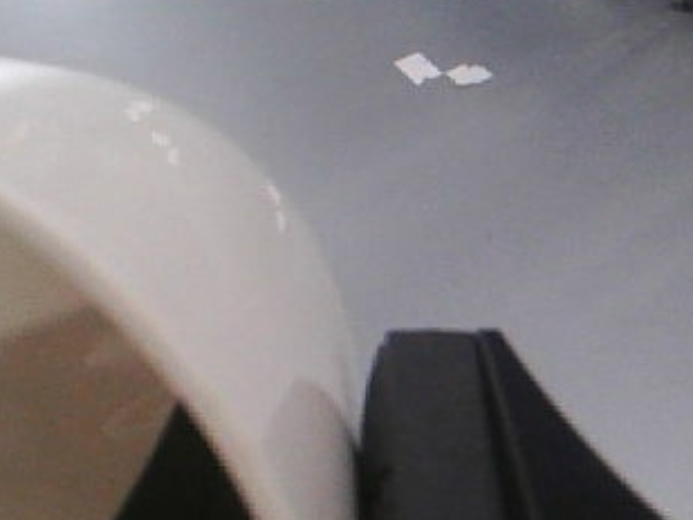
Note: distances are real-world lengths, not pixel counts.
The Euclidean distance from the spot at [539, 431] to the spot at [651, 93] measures 1.552m.
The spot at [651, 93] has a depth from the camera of 1.572m.
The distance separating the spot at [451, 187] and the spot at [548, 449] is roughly 1.386m.
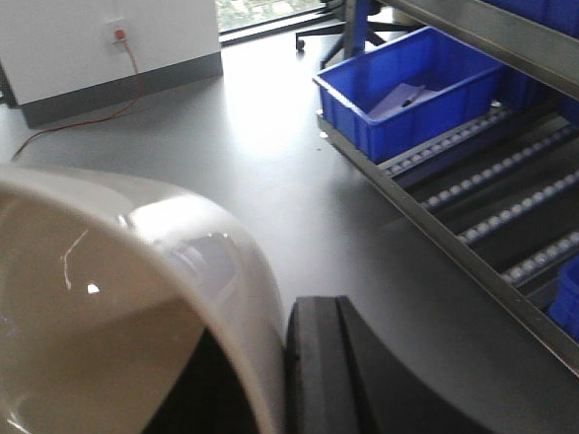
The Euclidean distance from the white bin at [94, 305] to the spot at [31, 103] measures 2.187m.
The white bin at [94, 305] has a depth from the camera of 0.163m.
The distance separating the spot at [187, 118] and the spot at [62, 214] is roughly 2.006m.
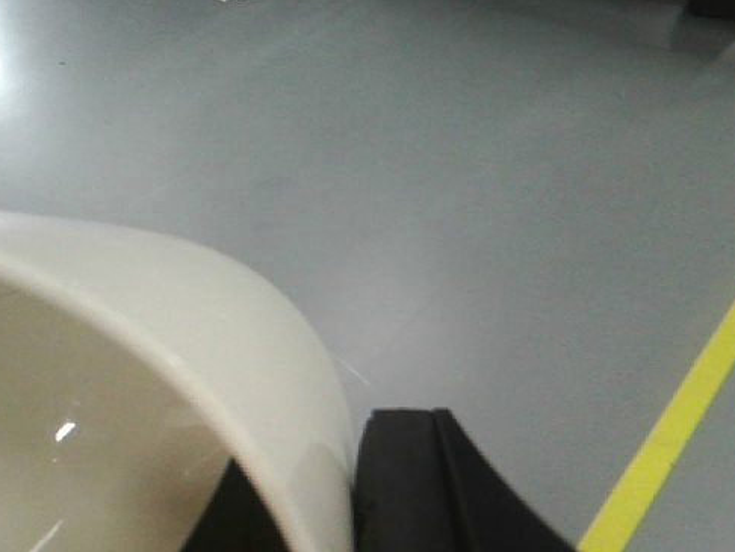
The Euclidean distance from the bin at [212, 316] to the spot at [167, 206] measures 1.719m.
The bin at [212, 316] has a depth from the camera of 0.116m.
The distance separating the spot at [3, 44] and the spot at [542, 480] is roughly 2.211m.
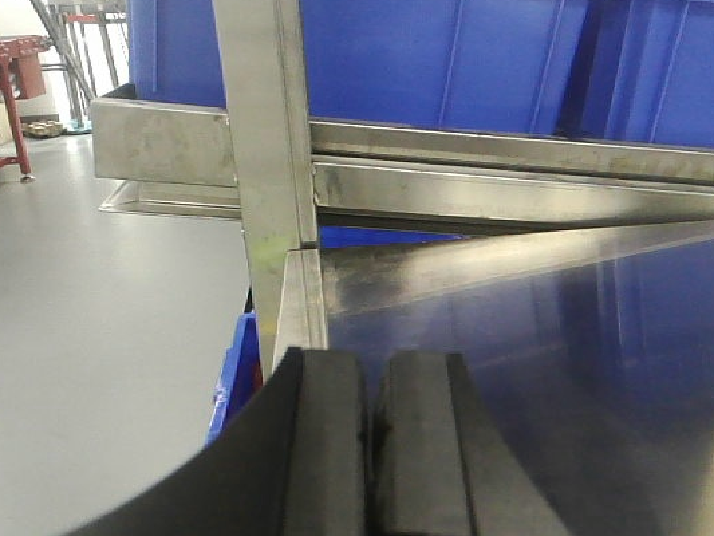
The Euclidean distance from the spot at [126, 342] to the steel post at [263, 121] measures 1.454m.
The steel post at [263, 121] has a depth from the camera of 0.521m.
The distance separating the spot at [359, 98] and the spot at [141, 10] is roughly 0.217m.
